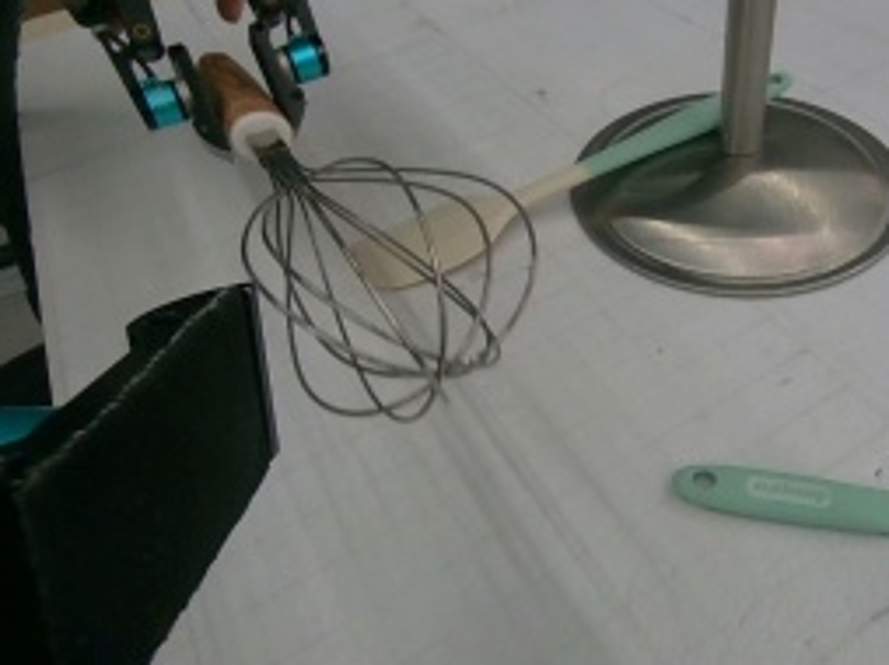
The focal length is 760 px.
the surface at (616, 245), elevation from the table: 0cm.
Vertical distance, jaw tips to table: 13cm.
